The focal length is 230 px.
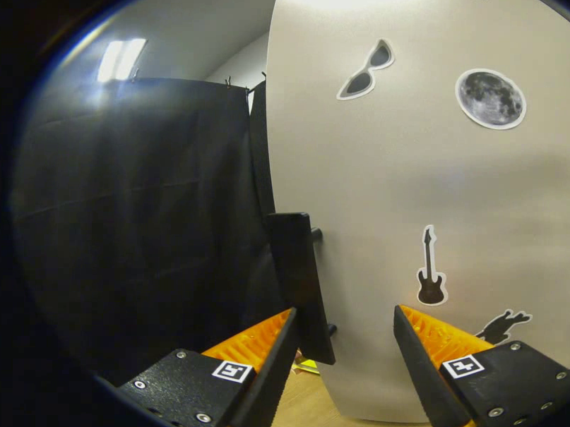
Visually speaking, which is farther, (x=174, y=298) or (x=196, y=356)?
(x=174, y=298)

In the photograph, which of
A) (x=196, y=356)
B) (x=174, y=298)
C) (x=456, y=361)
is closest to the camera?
(x=456, y=361)

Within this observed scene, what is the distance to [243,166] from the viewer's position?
1002mm

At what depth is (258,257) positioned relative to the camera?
0.998 metres

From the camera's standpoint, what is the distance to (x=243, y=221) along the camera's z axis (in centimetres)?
98.7

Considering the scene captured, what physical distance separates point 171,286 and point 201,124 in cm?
74.0

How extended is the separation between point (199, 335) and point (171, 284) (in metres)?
0.280

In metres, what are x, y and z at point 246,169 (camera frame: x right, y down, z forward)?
(-0.179, -0.219, 1.007)

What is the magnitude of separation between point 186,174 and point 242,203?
28.2cm

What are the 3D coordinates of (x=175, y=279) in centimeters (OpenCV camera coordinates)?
(-43.6, 27.8, 78.6)

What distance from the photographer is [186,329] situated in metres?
0.767

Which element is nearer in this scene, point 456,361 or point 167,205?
point 456,361

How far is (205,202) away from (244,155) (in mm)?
293

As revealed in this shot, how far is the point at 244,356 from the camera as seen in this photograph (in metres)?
0.088

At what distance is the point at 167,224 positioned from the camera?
789mm

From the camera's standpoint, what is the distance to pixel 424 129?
98 millimetres

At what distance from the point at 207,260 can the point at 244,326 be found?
0.389m

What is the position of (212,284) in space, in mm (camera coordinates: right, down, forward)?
(-318, 326, 895)

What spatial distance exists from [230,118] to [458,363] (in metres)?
1.121

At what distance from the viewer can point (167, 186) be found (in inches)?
31.18

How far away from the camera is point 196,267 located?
85.4cm

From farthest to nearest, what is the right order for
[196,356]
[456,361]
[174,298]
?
[174,298] → [196,356] → [456,361]

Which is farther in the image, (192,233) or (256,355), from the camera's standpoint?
(192,233)
